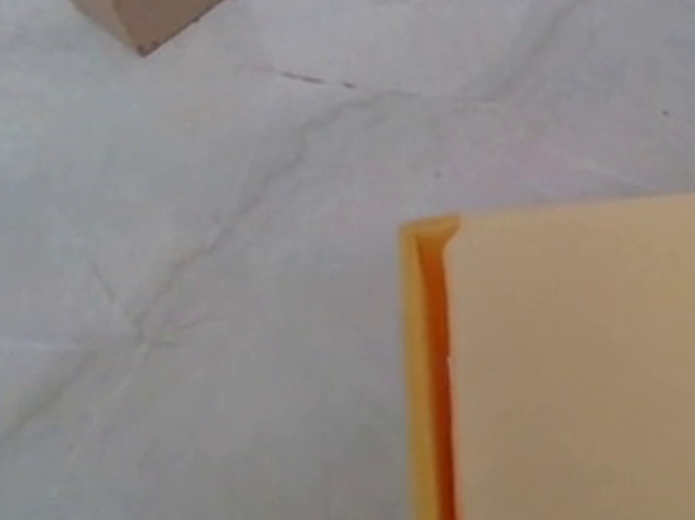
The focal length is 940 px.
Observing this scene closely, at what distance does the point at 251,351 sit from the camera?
176mm

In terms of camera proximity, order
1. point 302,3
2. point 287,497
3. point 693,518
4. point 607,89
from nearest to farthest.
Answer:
point 693,518
point 287,497
point 607,89
point 302,3

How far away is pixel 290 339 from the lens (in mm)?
176

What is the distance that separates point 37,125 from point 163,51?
3.2 centimetres

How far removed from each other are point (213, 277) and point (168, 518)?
0.157 ft

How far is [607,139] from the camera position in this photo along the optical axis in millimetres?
185

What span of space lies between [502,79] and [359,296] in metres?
0.059

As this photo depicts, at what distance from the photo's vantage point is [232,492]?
16.1 centimetres

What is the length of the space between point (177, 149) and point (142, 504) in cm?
7.9

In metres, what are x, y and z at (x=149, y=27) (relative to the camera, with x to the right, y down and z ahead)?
(-0.044, -0.052, 0.223)

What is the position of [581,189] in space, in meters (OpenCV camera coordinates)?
(0.046, -0.014, 0.180)

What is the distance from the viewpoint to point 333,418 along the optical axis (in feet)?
0.541

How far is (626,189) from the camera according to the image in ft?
0.582

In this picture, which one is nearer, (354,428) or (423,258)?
(423,258)

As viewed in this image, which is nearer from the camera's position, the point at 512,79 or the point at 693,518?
the point at 693,518

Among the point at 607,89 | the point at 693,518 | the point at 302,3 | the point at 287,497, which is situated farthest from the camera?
the point at 302,3

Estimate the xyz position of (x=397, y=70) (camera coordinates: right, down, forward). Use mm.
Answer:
(12, -41, 208)

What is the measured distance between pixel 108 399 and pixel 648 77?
0.409 ft

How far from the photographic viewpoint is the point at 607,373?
1.93 inches

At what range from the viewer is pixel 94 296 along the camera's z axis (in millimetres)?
191

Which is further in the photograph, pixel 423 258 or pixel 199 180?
pixel 199 180

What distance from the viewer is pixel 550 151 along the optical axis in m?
0.187
